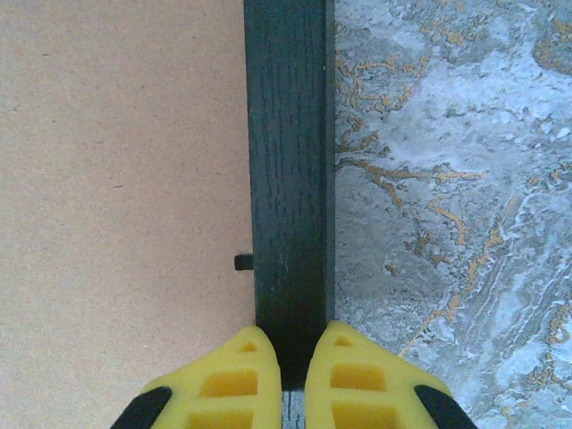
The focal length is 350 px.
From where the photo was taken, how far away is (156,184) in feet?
0.39

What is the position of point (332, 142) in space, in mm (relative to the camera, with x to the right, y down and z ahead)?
(13, -20, 98)

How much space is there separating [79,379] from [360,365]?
12.7 centimetres

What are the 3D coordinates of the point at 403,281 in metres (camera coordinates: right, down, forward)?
(0.035, 0.020, 0.106)

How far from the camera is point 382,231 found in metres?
0.10

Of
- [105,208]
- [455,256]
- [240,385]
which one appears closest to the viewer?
[240,385]

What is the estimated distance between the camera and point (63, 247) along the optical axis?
0.429 feet

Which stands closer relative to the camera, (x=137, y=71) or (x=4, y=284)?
(x=137, y=71)

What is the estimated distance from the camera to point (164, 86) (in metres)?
0.11

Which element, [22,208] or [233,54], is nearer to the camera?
[233,54]

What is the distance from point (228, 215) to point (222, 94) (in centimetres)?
3.8

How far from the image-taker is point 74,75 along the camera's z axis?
0.381 ft

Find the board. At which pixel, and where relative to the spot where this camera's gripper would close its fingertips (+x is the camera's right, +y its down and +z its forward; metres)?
(116, 180), offset (-0.060, -0.048, 0.028)

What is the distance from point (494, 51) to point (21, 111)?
0.15 m

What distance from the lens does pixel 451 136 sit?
0.314 feet

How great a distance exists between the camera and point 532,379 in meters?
0.10

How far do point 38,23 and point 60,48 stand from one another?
0.01 meters

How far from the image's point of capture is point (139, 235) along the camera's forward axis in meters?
0.12
